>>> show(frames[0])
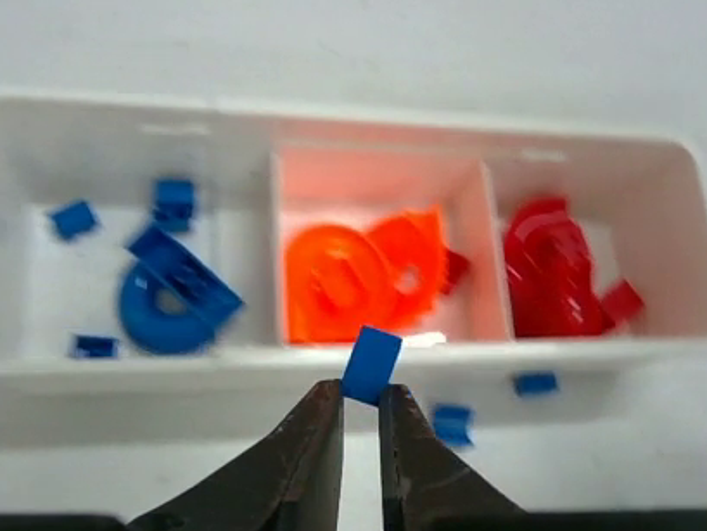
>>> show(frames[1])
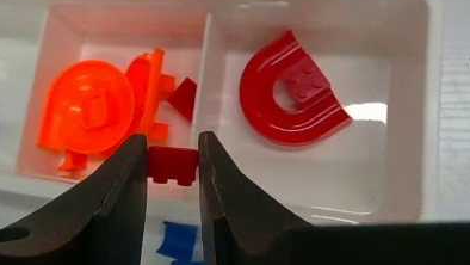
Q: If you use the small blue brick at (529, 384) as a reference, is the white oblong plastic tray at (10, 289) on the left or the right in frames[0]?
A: left
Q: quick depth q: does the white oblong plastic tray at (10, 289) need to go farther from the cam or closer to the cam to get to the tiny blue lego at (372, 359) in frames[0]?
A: closer
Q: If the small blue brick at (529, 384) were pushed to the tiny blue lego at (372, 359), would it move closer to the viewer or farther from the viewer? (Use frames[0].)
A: closer
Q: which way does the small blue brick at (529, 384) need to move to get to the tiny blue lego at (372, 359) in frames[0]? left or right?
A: left
